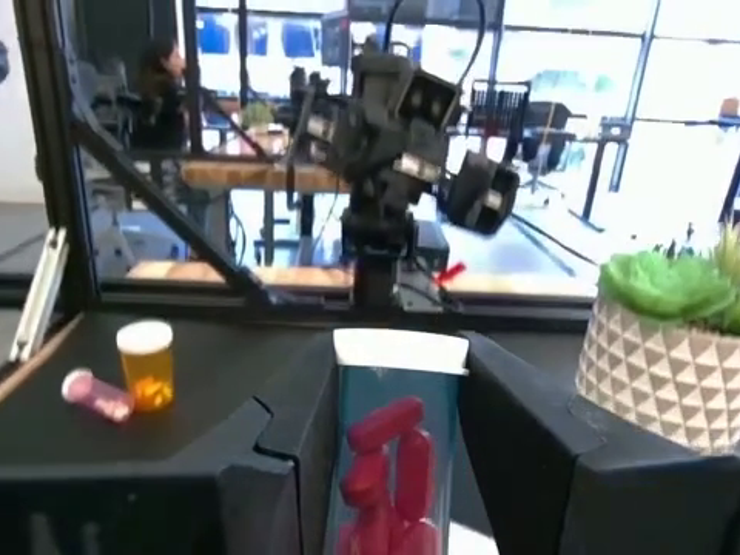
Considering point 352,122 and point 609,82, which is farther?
point 609,82

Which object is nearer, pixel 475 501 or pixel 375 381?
pixel 375 381

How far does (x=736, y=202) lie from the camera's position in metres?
3.440

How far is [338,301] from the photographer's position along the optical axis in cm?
64.6

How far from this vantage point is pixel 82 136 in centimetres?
53.2

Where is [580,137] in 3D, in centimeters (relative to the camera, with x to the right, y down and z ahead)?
(171.4, -113.8, 407.6)

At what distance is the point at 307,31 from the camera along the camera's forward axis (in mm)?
3658

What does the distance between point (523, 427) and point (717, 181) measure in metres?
4.450

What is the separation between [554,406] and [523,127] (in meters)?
4.351

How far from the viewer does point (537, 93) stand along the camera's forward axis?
4.162m

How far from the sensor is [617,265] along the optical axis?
0.419 m

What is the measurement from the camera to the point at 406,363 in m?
0.092

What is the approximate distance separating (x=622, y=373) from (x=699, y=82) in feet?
15.391

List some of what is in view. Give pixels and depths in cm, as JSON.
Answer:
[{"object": "pink bottle", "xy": [395, 447], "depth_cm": 9.1}]

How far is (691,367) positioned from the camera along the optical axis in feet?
1.193

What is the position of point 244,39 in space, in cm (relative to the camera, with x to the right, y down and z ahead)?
(-90.3, -171.1, 353.6)

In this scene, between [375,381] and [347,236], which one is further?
[347,236]

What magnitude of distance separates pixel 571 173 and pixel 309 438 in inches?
182.44
